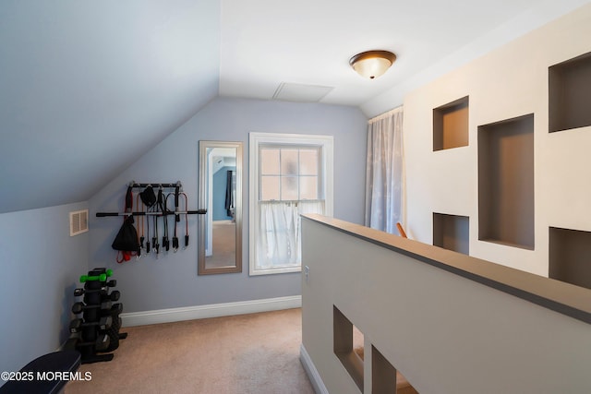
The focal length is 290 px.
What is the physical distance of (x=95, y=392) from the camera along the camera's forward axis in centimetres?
202

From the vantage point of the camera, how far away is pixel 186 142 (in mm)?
3131

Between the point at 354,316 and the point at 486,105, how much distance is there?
1.69m

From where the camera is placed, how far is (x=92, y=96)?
51.8 inches

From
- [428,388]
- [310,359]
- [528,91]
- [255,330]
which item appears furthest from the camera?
[255,330]

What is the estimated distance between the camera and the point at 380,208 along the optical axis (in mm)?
3404

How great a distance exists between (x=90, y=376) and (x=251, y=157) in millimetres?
2398

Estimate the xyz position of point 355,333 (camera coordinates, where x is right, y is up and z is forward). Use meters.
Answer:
(0.58, -1.32, 2.77)

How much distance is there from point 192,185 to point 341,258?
214 centimetres

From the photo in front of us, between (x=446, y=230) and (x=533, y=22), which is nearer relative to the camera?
(x=533, y=22)

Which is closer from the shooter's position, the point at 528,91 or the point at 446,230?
the point at 528,91

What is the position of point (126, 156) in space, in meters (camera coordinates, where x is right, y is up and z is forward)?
(-1.49, 0.36, 2.53)

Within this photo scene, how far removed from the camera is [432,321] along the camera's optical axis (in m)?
0.87

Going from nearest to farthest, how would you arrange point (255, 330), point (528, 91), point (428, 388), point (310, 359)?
point (428, 388)
point (528, 91)
point (310, 359)
point (255, 330)

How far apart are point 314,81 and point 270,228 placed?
175cm

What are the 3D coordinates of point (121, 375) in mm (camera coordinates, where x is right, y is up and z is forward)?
(-1339, -1371, 2201)

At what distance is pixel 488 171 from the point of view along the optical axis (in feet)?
6.90

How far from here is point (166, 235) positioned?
121 inches

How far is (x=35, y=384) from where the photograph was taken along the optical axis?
1149 millimetres

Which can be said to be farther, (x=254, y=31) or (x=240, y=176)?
(x=240, y=176)

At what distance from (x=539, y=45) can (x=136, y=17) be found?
209cm

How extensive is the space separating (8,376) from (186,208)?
1.79m

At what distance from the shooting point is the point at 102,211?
114 inches
